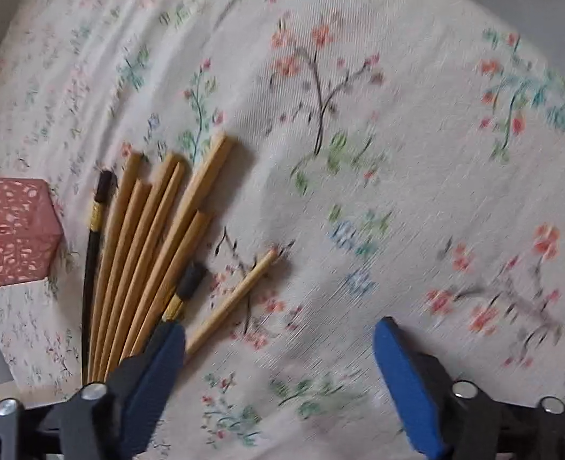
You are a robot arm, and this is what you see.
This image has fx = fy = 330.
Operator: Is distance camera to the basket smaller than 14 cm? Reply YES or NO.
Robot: NO
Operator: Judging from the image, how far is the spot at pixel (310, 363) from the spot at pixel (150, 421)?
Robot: 7.5 cm
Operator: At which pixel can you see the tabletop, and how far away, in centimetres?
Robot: (447, 145), 10.4 cm
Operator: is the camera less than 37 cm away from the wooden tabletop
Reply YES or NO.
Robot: I can't find the wooden tabletop in this picture.
